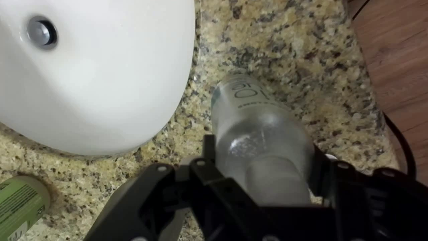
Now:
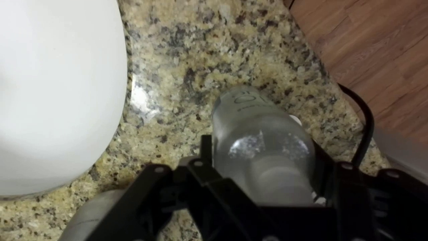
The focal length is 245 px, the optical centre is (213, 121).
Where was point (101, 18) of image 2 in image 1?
[177, 24]
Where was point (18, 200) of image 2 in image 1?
[71, 159]
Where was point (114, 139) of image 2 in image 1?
[162, 132]
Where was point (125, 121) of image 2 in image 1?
[175, 120]
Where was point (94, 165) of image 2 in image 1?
[139, 149]
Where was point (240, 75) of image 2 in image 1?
[294, 107]
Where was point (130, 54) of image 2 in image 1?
[195, 63]
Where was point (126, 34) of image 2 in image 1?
[196, 44]
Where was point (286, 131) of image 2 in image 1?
moved
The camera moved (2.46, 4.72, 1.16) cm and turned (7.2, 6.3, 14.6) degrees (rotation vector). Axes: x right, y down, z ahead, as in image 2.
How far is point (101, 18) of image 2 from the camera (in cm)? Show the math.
Match in image 1: (177, 24)
Lens distortion: small
Corrected for the turn = (177, 24) rotated by (-7.2, -6.3, -14.6) degrees = (132, 71)
Shift in y = 71 - 18 = 53 px
Pixels from centre = 71 - 121 = -50 px
Depth = (focal length * move down - pixels from centre * move ahead) / shift = (245 * 4.72 - (-50) * 1.16) / 53 = (1156.4 - (-58)) / 53 = 1214.4 / 53 = 22.9 cm
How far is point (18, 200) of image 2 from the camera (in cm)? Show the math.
Match in image 1: (71, 159)
Lens distortion: small
Corrected for the turn = (71, 159) rotated by (-7.2, -6.3, -14.6) degrees = (46, 238)
Shift in y = 238 - 200 = 38 px
Pixels from centre = 238 - 121 = 117 px
Depth = (focal length * move down - pixels from centre * move ahead) / shift = (245 * 4.72 - 117 * 1.16) / 38 = (1156.4 - 135.72) / 38 = 1020.68 / 38 = 26.9 cm
